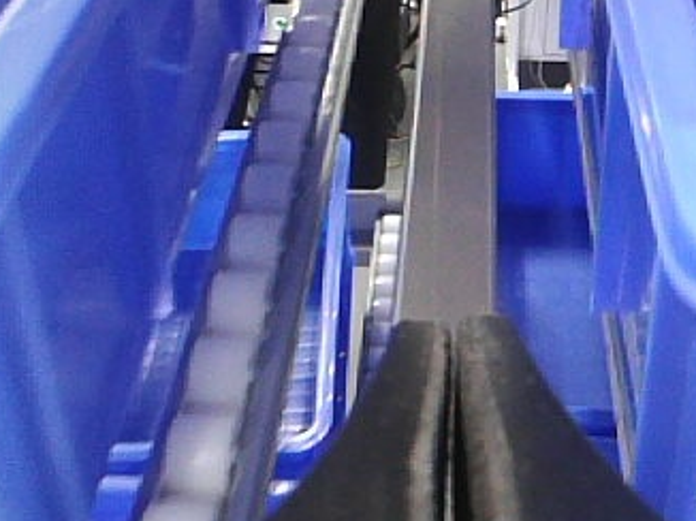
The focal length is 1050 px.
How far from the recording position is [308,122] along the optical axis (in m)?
0.521

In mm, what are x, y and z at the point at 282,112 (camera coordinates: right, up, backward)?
(-33, 74, -528)

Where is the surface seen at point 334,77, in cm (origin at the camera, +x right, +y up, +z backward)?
(-0.8, 9.7, -55.9)

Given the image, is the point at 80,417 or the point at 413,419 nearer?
the point at 413,419

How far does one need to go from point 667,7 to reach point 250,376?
0.720 feet

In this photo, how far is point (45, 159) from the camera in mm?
268

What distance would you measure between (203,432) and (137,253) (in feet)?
0.218

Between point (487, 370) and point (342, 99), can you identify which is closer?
point (487, 370)

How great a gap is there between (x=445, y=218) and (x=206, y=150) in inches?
4.84

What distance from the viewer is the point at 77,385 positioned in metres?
0.328

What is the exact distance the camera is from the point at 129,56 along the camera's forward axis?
1.094ft

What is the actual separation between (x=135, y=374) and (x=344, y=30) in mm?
271

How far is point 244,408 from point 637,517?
12.52 inches

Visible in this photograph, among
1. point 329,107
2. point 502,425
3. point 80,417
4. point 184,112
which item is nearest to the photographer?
point 502,425

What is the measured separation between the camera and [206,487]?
0.365 metres

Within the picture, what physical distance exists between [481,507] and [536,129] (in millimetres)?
1085

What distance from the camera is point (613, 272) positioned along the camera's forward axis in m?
0.382

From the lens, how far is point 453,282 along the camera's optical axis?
39.9 centimetres

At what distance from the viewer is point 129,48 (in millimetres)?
332

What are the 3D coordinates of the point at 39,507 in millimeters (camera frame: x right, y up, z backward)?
(-82, -65, -305)

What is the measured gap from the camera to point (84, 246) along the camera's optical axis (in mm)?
317

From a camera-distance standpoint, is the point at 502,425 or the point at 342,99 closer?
the point at 502,425

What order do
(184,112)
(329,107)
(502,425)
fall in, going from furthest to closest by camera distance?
(329,107), (184,112), (502,425)
